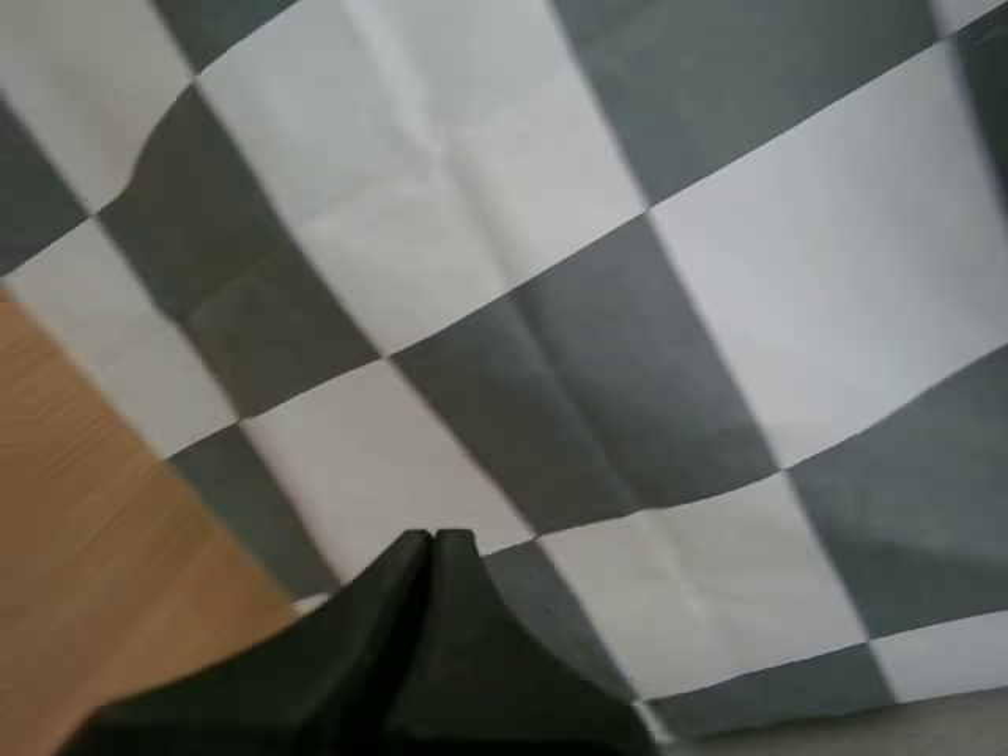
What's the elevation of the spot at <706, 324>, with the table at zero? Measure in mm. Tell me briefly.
It's 393 mm up.
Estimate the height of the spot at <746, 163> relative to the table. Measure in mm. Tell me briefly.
Its height is 439 mm.
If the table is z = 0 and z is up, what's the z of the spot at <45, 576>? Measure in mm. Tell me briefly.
Its height is 0 mm.
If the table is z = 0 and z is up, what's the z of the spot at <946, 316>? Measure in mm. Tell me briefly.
Its height is 503 mm.
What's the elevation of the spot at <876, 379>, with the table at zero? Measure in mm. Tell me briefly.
It's 460 mm up.
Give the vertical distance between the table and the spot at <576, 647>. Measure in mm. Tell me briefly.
Its height is 224 mm.
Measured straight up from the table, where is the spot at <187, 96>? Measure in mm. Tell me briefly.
Its height is 221 mm.
